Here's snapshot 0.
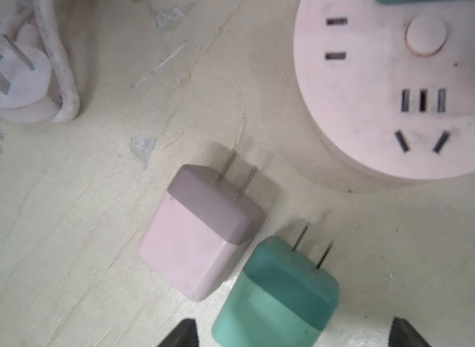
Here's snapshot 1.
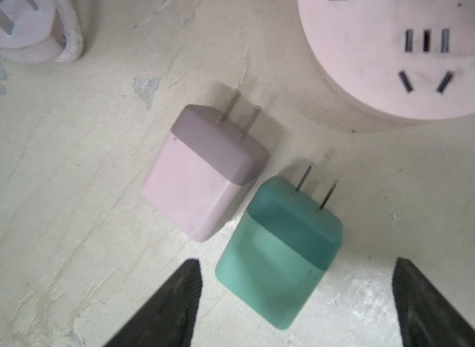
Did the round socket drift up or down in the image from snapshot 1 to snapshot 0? down
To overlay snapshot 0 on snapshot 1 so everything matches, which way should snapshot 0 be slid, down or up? up
